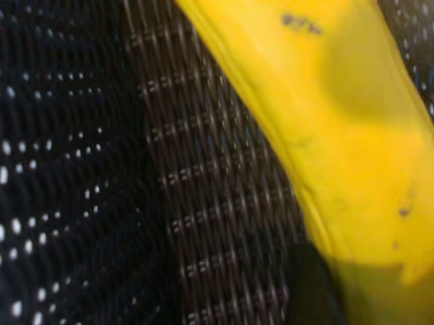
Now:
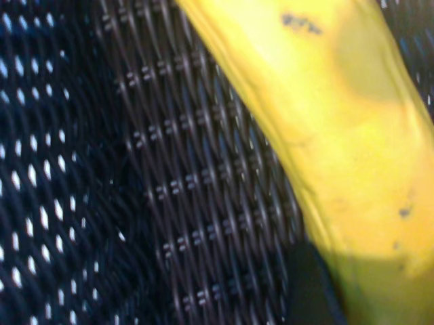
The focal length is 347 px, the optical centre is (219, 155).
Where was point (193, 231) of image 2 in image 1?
[197, 211]
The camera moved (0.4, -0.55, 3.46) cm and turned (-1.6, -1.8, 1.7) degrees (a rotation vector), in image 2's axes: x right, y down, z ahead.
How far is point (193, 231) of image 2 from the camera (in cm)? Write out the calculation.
Same point in image 1: (197, 211)
Lens distortion: small
Without the rotation = (197, 211) rotated by (1.6, 1.8, -1.7) degrees = (210, 201)
Disparity in y = 201 - 231 = -30 px
Pixels from centre = 201 - 155 = 46 px
Depth = (focal length · move down - pixels from centre · move ahead) / disparity = (347 · (-0.55) - 46 · 3.46) / (-30) = (-190.85 - 159.16) / (-30) = -350.01 / (-30) = 11.7 cm
